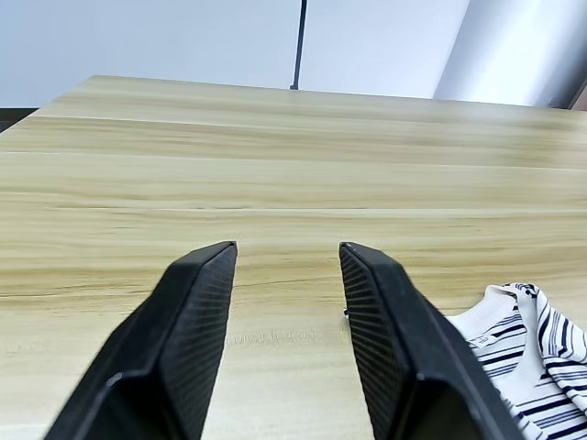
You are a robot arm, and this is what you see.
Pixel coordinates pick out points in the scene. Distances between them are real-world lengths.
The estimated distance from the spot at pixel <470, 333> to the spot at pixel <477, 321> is 16 mm.
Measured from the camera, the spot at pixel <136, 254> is 266 mm away.
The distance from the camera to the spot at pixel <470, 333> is 233 mm.
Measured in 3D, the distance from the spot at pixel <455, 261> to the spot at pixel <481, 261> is 32 mm.
